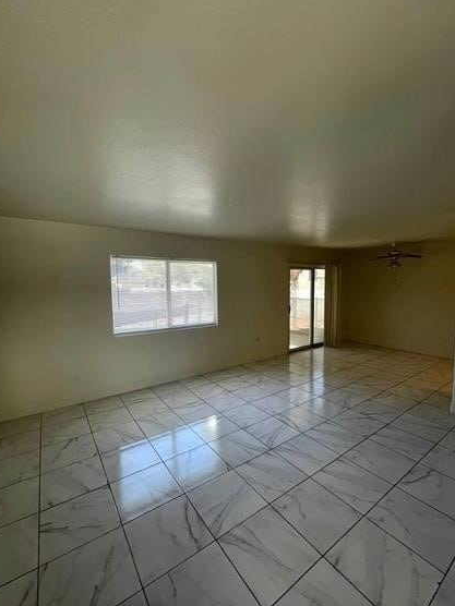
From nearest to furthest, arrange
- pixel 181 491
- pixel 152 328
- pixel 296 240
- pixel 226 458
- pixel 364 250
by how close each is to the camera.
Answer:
pixel 181 491 < pixel 226 458 < pixel 152 328 < pixel 296 240 < pixel 364 250

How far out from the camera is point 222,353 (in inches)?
192

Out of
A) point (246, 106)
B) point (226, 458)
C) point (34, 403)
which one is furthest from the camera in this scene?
point (34, 403)

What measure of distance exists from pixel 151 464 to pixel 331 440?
1702 mm

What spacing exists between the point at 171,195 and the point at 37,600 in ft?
8.80

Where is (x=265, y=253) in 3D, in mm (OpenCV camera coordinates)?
(762, -983, 5353)

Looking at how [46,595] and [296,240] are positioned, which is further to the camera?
[296,240]

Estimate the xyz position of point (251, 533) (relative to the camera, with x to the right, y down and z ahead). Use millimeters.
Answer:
(149, 1434, 1647)

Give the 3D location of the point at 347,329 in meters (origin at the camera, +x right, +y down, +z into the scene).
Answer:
(3.20, 0.72, 7.11)

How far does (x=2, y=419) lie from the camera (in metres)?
3.11

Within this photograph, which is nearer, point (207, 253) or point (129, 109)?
point (129, 109)

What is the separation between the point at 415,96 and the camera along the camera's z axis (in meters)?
1.17

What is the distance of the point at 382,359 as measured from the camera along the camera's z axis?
17.8 feet

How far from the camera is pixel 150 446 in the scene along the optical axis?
8.50 feet

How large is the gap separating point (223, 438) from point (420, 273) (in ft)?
18.1

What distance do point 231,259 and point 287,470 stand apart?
3.48 m

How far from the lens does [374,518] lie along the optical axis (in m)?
1.74

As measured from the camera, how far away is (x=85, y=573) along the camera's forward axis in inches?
56.5

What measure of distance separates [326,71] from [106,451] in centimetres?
312

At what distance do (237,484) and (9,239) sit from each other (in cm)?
348

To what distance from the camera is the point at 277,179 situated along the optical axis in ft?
6.77

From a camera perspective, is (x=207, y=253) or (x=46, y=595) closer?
(x=46, y=595)

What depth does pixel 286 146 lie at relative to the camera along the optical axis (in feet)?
5.18
